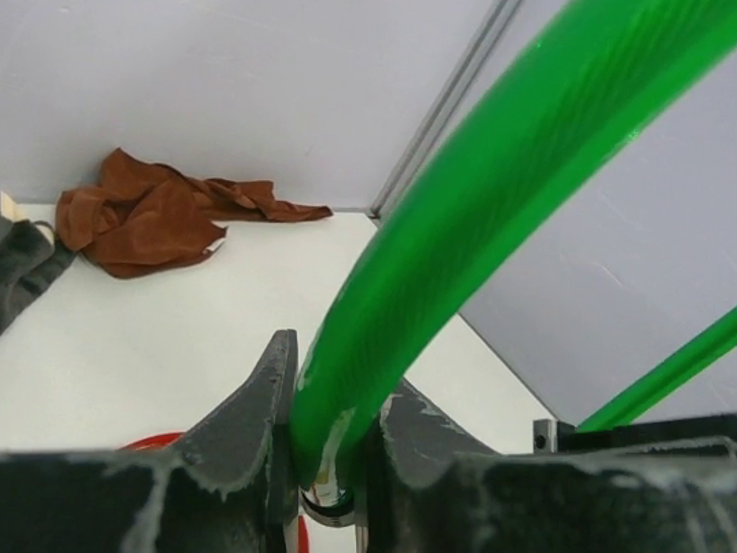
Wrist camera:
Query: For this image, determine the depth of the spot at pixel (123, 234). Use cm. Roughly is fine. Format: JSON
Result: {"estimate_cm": 58}
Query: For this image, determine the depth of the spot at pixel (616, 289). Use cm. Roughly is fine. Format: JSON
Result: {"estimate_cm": 81}
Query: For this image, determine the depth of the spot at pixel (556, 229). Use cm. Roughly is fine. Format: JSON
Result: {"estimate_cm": 86}
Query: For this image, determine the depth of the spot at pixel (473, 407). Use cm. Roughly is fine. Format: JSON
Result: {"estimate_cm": 71}
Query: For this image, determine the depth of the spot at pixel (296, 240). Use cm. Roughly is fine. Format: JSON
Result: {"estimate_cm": 81}
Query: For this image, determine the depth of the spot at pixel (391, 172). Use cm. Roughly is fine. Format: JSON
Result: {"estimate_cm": 100}
